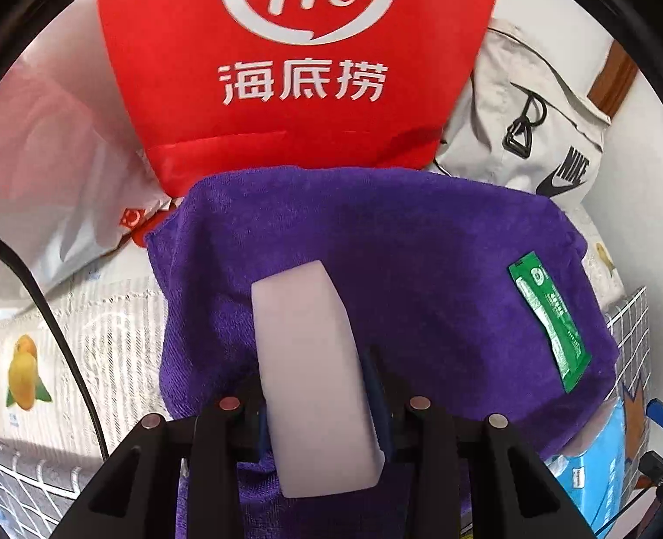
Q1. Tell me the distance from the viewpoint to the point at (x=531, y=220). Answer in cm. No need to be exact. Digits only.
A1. 21

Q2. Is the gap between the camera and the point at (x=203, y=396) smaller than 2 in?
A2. nope

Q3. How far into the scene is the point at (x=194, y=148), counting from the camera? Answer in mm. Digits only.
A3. 150

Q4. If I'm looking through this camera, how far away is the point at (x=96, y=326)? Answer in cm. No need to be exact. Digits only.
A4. 13

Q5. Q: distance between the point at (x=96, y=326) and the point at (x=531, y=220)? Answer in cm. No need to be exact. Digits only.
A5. 38

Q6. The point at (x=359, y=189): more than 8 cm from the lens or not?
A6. yep

